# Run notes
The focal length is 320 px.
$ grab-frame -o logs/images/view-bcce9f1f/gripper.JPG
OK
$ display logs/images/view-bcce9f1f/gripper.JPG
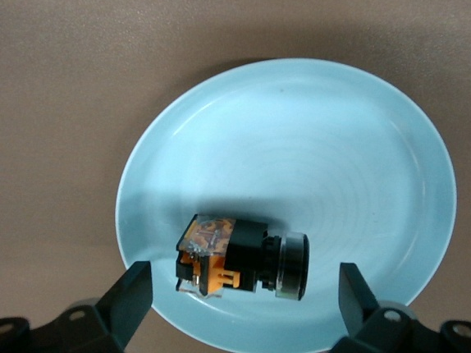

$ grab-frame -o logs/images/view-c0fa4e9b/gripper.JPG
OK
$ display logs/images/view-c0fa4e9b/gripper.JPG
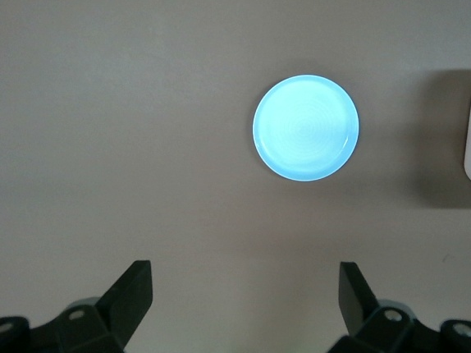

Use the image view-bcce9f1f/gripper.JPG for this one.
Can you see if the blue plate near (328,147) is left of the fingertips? No
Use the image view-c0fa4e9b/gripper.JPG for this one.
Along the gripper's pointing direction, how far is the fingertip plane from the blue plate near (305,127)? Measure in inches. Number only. 16.5
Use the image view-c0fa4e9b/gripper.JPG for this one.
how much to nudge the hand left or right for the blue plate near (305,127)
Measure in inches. 3.2 right
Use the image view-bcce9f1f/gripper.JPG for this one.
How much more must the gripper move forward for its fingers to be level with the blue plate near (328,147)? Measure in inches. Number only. 0.7
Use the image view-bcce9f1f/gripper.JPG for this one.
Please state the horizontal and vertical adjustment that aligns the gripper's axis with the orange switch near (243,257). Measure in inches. 0.0 left, then 0.5 up
